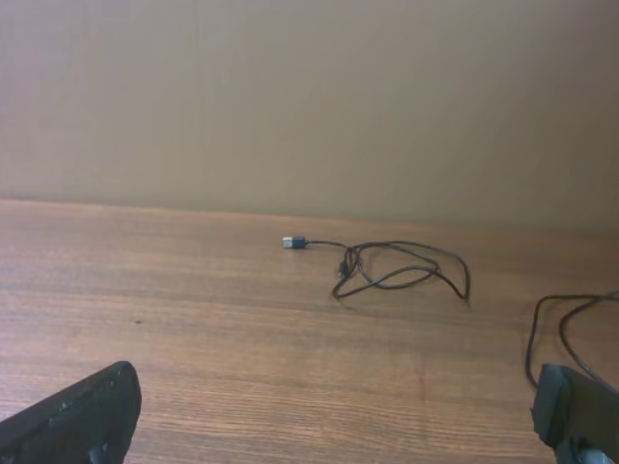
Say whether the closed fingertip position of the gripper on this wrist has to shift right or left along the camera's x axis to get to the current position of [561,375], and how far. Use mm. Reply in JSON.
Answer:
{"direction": "right", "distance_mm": 45}

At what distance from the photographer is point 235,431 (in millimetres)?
301

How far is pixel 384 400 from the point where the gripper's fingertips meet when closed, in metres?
0.25

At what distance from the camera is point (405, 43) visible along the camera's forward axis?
0.53 m

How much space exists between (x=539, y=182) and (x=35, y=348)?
0.64m

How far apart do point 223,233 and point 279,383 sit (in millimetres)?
286

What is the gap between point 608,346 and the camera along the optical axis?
376 millimetres

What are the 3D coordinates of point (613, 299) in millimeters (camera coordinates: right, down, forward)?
(345, 77, 444)

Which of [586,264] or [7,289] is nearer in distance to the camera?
[7,289]

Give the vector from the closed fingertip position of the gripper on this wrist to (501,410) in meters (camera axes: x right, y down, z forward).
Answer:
(0.141, 0.105, 0.218)

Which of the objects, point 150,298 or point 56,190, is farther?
point 56,190

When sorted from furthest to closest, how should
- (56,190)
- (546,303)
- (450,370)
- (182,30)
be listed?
(56,190)
(182,30)
(546,303)
(450,370)

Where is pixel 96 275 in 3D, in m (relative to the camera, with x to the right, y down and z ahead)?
(-0.238, 0.049, 0.489)

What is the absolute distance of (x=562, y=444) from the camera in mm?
83

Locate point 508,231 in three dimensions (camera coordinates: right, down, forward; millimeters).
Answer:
(299, -1, 603)

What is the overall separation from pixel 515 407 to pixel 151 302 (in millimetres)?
351

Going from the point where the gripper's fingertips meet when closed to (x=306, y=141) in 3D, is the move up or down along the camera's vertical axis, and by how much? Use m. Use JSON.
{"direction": "up", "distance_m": 0.165}

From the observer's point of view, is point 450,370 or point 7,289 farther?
point 7,289

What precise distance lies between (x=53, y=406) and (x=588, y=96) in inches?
25.77

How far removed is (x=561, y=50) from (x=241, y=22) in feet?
1.36

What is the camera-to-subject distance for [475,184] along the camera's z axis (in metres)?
0.60

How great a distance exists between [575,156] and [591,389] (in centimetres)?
60.6

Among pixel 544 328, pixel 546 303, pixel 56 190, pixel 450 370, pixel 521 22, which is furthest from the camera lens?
pixel 56 190

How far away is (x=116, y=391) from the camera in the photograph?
89 mm

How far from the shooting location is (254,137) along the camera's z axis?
24.04 inches

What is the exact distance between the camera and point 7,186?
694 mm

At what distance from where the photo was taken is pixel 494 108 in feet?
1.81
